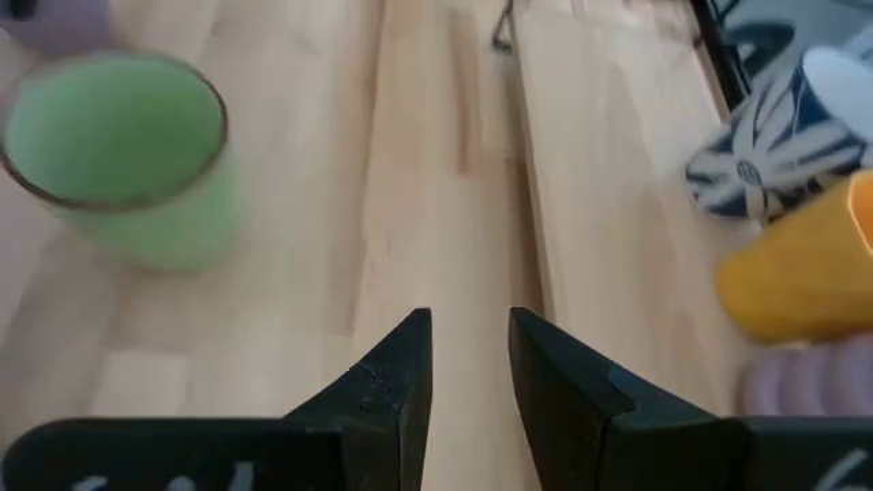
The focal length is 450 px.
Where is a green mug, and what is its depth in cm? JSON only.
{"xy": [113, 145], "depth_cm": 23.5}
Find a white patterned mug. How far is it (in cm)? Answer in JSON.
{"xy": [789, 145], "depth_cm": 27.2}
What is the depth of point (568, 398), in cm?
7.1
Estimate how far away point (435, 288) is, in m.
0.31
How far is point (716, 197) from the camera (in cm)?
32.7
